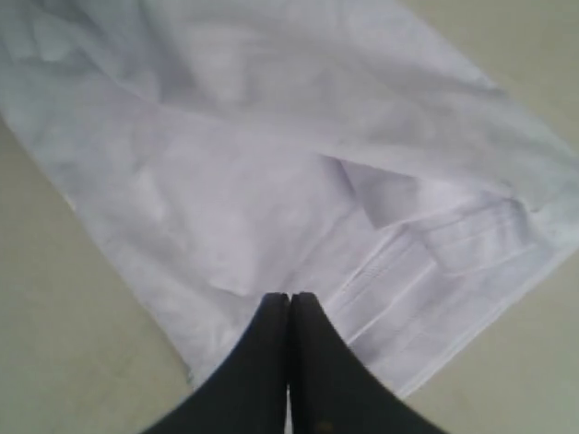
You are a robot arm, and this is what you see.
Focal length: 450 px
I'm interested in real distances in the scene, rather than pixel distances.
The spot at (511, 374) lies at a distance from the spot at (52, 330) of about 23cm.
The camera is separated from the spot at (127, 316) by 24cm.
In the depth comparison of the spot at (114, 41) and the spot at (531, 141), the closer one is the spot at (531, 141).
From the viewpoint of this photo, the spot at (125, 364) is 24cm away.
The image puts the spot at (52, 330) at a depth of 25cm.
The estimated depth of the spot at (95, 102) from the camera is 25cm.
